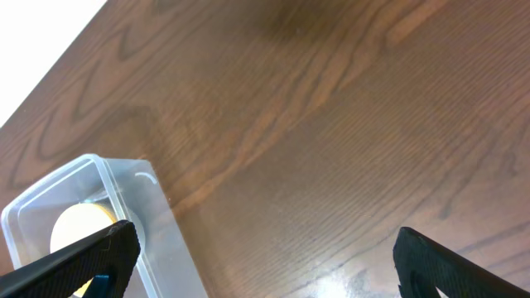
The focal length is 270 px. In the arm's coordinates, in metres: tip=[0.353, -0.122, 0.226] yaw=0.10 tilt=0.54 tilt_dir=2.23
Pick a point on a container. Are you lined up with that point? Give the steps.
Container: at (114, 183)
Where the gripper would land: (323, 182)
Gap right in the picture: about -0.224 m
Gap up in the picture: about -0.002 m
Picture right, in the arm's axes = (cos(yaw), sin(yaw)) = (cos(0.10), sin(0.10)) = (0.995, 0.100)
Picture up, in the arm's axes = (-sin(yaw), cos(yaw)) = (-0.100, 0.995)
Move = gap right * picture right + gap up * picture up = -0.224 * (0.995, 0.100) + (-0.002) * (-0.100, 0.995) = (-0.223, -0.024) m
Target = tip + move = (0.353, -0.122) + (-0.223, -0.024) = (0.130, -0.146) m
Distance to move = sqrt((-0.223)^2 + (-0.024)^2) = 0.224 m
Lined up (within 0.02 m)? 0.224 >= 0.02, so no
